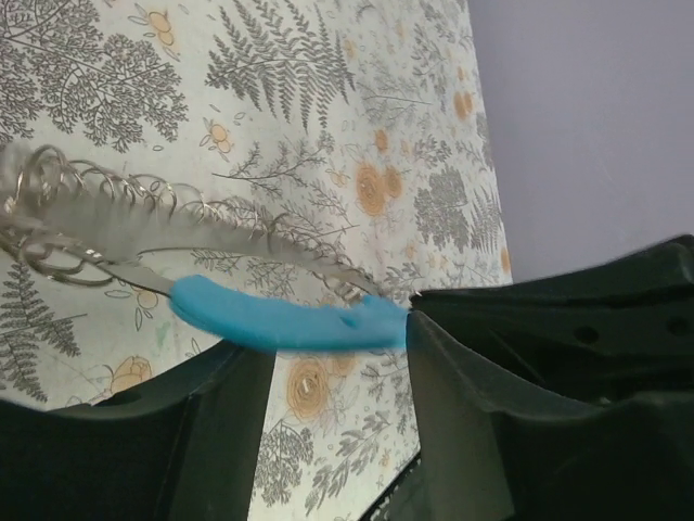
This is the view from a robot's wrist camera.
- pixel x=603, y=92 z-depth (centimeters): 60.5
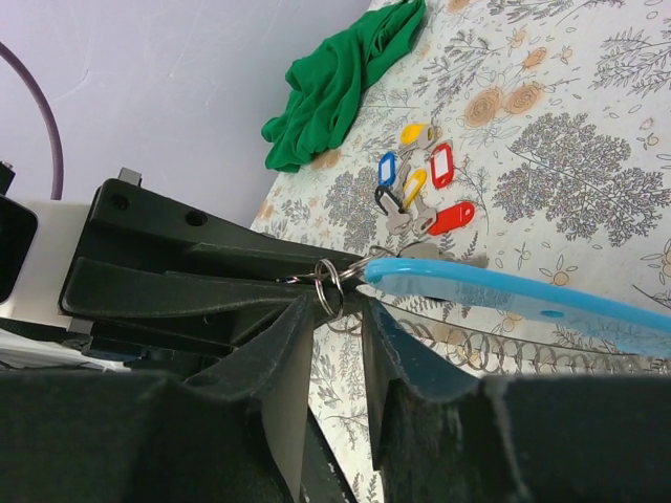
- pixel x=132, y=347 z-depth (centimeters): 20.5
